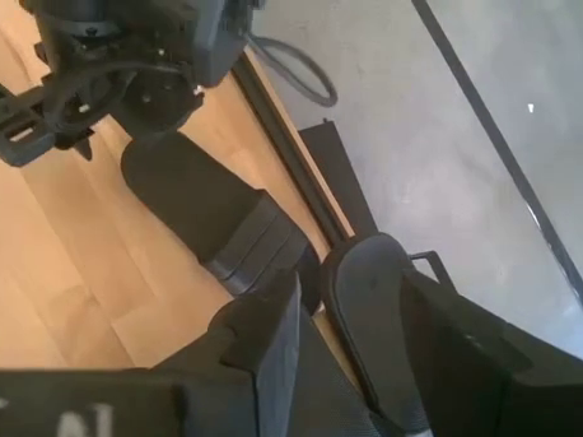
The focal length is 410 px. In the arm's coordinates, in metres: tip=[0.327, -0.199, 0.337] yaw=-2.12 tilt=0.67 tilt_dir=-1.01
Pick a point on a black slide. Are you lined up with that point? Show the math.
Black slide: pixel (246, 241)
Spot straight below the gripper: (206, 318)
Error right in the picture ≈ 0.029 m
Error up in the picture ≈ 0.075 m
Picture right, in the arm's axes = (cos(yaw), sin(yaw)) = (cos(-2.12), sin(-2.12)) = (-0.522, -0.853)
Picture up, in the arm's axes = (-sin(yaw), cos(yaw)) = (0.853, -0.522)
Move = error right · picture right + error up · picture up = 0.029 · (-0.522, -0.853) + 0.075 · (0.853, -0.522) = (0.049, -0.064) m
Goal = tip + move = (0.327, -0.199) + (0.049, -0.064) = (0.376, -0.263) m
Length of the move = √(0.049² + (-0.064)²) = 0.081 m
Lined up (within 0.02 m)? 0.081 ≥ 0.02, so no
